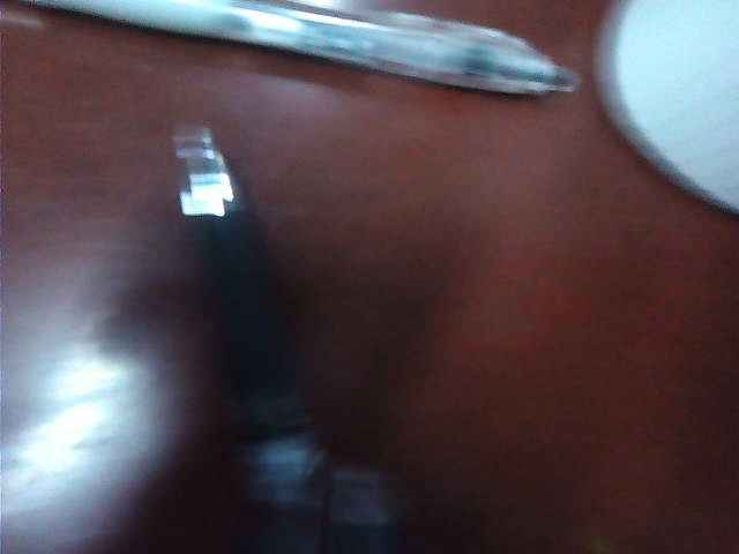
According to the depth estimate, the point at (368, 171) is 12.7 cm from the camera.
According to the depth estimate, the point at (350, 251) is 12.4 cm from the camera.
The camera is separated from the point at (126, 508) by 10.7 cm.
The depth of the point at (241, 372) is 11.5 cm.
